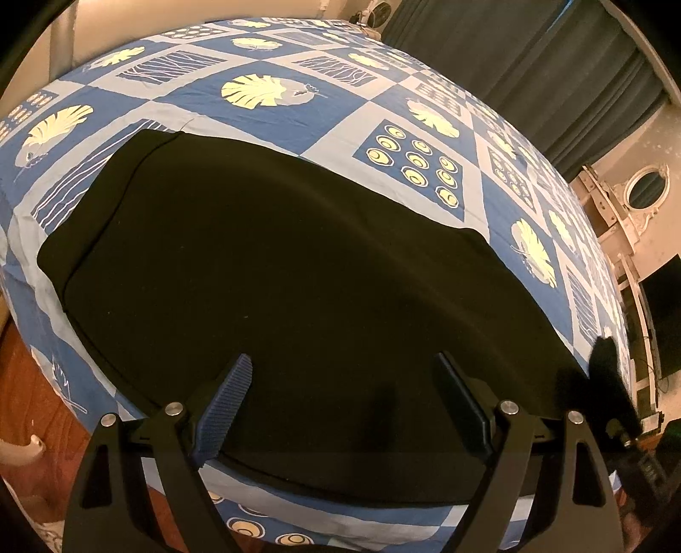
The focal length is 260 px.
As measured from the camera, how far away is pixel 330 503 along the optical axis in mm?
98

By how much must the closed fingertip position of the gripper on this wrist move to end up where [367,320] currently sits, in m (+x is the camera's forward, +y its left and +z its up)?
(0.009, -0.014, 0.015)

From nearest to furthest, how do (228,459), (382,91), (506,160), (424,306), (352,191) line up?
(228,459) → (424,306) → (352,191) → (382,91) → (506,160)

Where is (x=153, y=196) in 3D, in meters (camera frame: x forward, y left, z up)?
(0.126, 0.119, 0.055)

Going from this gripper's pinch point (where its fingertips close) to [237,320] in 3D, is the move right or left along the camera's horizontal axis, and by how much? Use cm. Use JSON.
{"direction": "left", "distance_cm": 5.2}

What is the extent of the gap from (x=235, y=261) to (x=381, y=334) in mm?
88

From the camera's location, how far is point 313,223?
0.148m

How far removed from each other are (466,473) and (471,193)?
334mm

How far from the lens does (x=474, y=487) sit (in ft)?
0.364

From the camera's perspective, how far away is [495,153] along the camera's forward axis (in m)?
0.498

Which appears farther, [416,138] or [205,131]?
[416,138]

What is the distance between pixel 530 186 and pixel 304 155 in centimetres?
61.4

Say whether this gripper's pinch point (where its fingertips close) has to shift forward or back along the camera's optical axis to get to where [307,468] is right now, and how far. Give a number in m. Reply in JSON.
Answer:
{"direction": "back", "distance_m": 0.028}

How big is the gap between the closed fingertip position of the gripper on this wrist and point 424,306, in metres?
0.058

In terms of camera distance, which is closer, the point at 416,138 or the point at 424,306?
the point at 424,306

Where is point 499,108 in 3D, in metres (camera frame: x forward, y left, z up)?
(1.890, -1.645, 1.844)

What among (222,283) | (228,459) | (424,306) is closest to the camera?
(228,459)

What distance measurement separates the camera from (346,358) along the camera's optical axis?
0.129m

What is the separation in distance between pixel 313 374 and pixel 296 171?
0.461ft

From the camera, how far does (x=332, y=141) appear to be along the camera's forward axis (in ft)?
0.835

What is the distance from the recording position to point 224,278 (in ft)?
0.414

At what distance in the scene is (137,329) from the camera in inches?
4.05

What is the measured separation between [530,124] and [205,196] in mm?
3174

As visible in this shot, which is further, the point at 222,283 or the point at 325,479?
the point at 222,283

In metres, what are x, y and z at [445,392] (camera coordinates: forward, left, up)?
(0.095, -0.043, -0.044)

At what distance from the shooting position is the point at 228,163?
149mm

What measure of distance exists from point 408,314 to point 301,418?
8.2 centimetres
